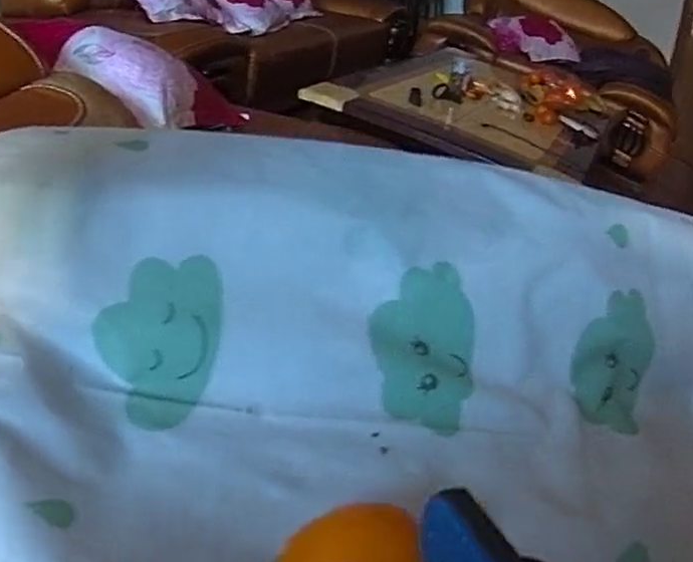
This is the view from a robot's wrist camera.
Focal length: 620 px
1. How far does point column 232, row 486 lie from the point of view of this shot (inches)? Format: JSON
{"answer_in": 7.1}
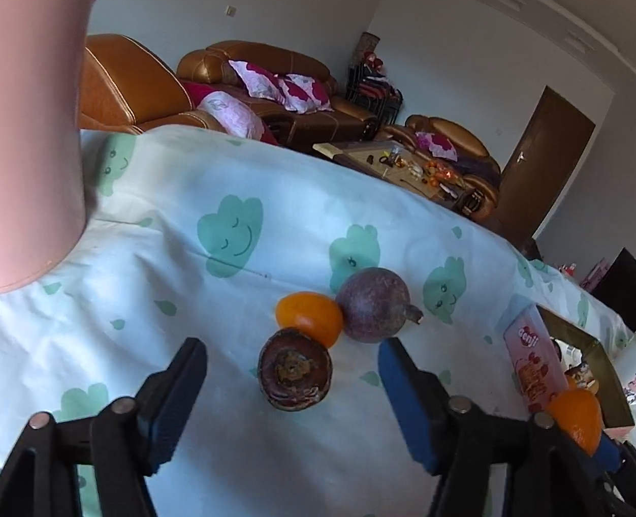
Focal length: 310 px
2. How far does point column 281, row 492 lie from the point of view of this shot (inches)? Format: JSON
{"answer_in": 4.3}
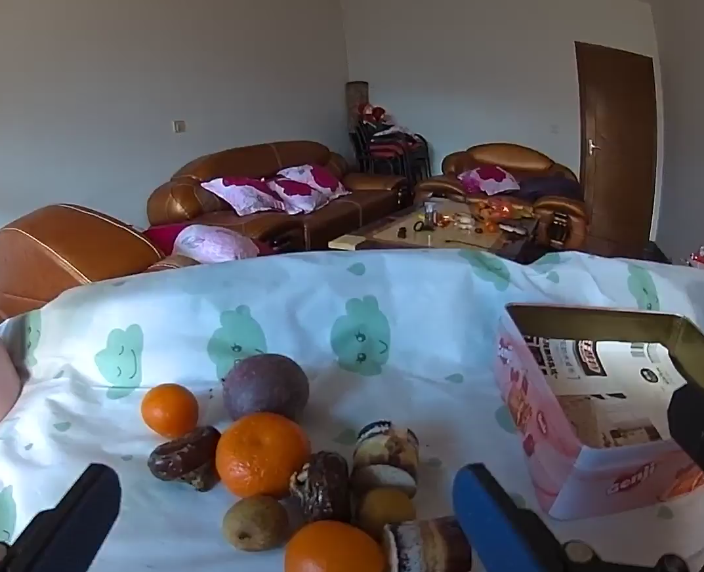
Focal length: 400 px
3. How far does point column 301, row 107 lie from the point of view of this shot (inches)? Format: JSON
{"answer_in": 145.8}
